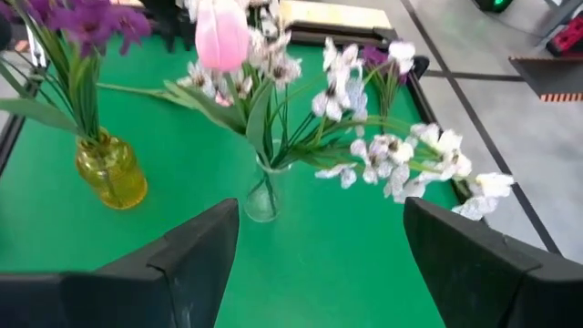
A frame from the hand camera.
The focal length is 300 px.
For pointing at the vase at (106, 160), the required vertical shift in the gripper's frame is down.
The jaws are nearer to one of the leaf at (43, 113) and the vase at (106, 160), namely the leaf.
